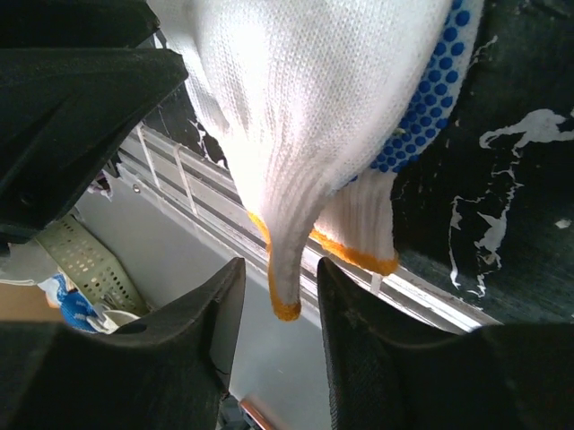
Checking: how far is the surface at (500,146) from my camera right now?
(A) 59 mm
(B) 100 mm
(B) 100 mm
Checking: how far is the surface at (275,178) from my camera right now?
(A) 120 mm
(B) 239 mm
(A) 120 mm
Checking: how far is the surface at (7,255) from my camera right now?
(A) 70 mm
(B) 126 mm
(B) 126 mm
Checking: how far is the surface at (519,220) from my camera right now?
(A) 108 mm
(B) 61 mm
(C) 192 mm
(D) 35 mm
(A) 108 mm
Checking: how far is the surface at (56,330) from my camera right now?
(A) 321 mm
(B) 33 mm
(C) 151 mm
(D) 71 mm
(B) 33 mm
